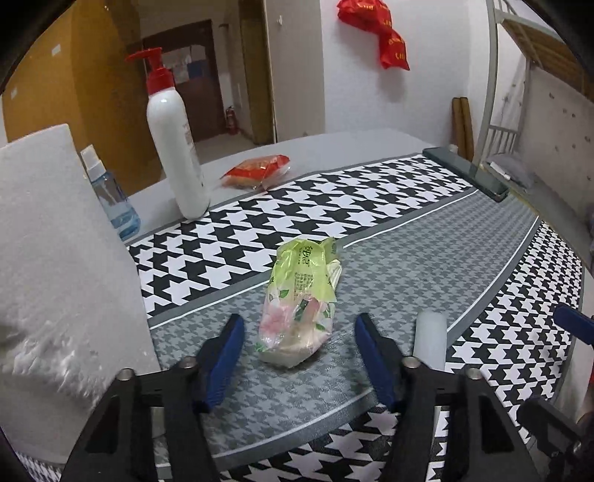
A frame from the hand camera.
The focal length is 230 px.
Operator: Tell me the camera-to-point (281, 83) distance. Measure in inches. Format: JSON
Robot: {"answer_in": 52.3}
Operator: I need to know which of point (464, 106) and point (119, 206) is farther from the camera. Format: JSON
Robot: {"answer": "point (464, 106)"}
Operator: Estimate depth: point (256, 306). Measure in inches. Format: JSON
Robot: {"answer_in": 6.1}
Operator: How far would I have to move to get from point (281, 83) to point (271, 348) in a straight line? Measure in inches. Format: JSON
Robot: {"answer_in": 71.4}
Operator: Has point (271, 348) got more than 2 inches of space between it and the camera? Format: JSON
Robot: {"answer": true}
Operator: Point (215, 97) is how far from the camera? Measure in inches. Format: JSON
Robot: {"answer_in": 103.6}
